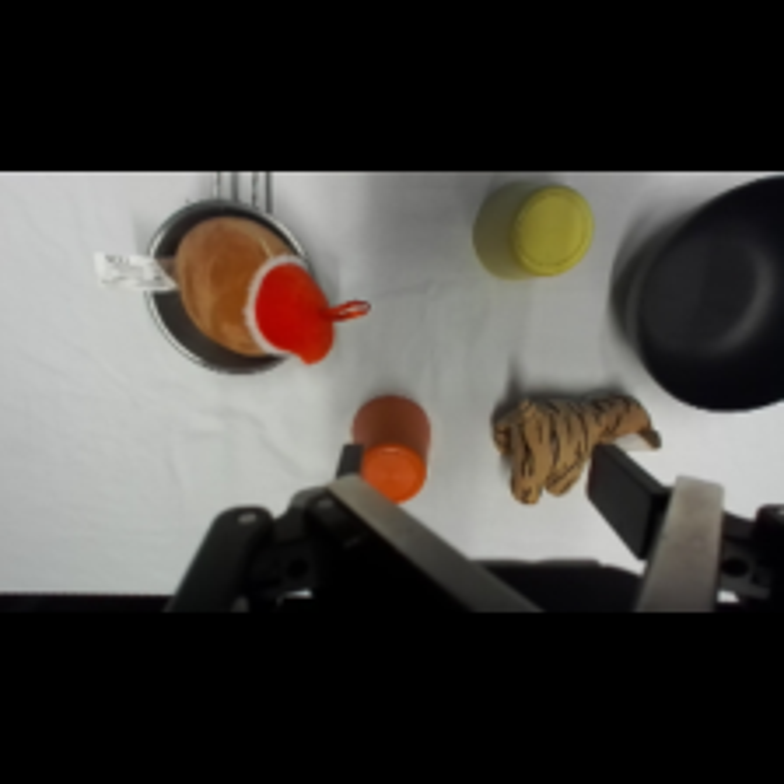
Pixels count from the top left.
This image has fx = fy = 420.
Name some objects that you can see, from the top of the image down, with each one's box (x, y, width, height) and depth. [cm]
- metal saucepan: [147, 172, 161, 202], 33.9 cm
- black frying pan: [626, 178, 158, 232], 37.6 cm
- yellow-green cup: [472, 186, 123, 94], 27.0 cm
- brown plush toy with red hat: [172, 217, 199, 147], 29.0 cm
- orange cup: [354, 396, 76, 108], 34.8 cm
- tiger striped plush toy: [494, 396, 168, 108], 35.8 cm

